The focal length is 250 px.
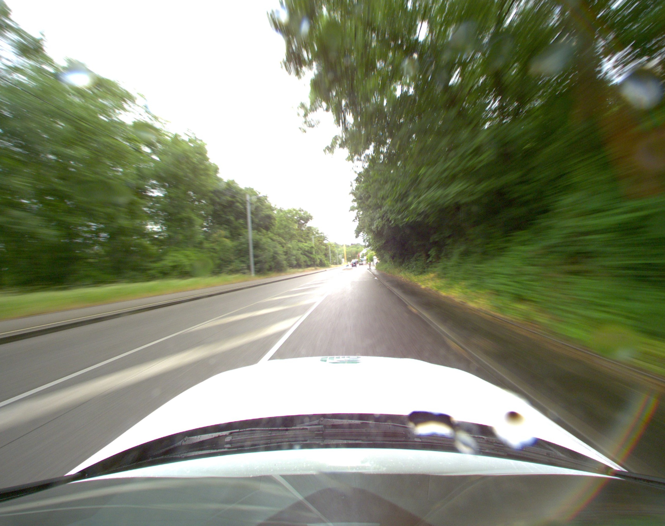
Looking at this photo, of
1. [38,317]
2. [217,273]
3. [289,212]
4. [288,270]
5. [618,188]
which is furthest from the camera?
[289,212]

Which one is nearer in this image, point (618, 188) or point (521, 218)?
point (618, 188)

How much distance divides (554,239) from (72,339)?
10638mm

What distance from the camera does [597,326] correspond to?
3.87 meters

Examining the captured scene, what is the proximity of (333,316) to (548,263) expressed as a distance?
528 centimetres

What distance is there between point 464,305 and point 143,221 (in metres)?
20.9

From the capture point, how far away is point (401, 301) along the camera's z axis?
9.69 meters

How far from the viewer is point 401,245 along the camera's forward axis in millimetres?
28587

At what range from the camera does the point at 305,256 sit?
183ft

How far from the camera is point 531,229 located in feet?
23.7

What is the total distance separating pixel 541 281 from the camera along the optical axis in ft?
17.0

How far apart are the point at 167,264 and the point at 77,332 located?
13.6 metres

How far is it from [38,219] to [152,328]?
37.4 feet

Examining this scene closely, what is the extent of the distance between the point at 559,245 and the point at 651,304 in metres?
2.00

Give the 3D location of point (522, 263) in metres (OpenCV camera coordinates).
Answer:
(4.77, 0.05, 6.40)

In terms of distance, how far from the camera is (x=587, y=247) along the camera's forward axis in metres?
4.37

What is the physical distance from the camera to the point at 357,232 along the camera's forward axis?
50.0 m

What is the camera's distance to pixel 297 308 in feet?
28.0

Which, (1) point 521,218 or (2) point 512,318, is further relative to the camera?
(1) point 521,218

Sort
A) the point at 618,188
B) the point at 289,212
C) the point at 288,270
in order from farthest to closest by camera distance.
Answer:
the point at 289,212 > the point at 288,270 > the point at 618,188

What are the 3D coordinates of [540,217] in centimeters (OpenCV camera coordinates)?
(535, -114, 655)

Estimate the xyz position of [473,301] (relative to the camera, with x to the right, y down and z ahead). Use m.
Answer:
(3.94, 1.13, 7.16)

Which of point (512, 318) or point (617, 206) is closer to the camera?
point (617, 206)
